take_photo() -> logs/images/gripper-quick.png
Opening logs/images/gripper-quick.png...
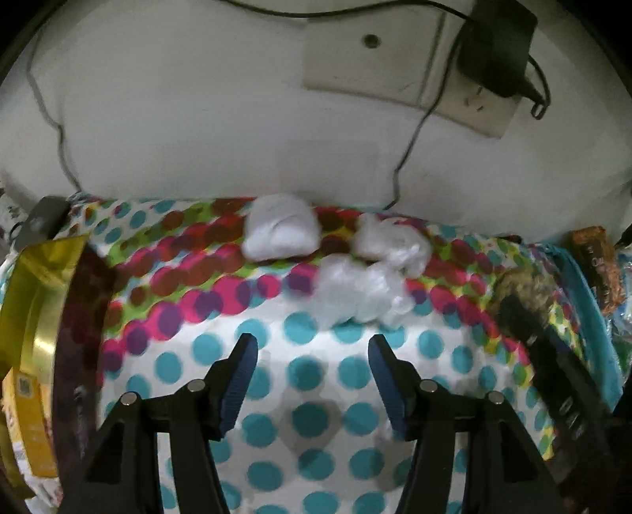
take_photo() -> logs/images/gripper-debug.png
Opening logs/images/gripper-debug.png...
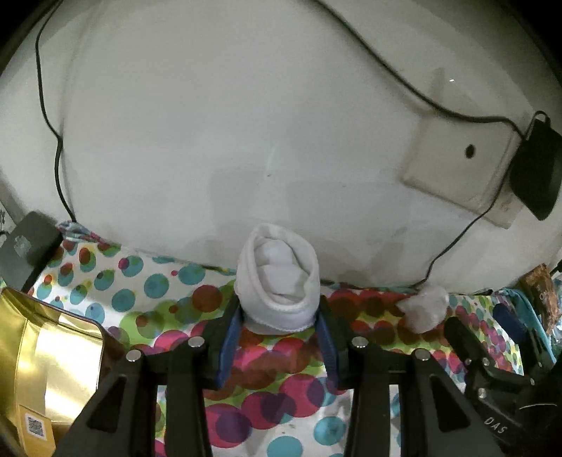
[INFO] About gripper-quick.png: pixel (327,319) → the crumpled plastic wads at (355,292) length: 1 inch
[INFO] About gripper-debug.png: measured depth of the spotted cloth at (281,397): 5 inches
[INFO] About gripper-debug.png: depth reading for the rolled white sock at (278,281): 4 inches
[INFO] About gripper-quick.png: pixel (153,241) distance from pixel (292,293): 6 inches
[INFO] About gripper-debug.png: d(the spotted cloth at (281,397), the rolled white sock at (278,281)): 4 inches
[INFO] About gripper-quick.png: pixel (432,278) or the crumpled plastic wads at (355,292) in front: The crumpled plastic wads at (355,292)
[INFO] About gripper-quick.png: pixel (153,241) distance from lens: 8 inches
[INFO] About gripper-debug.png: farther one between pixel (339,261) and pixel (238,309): Pixel (339,261)
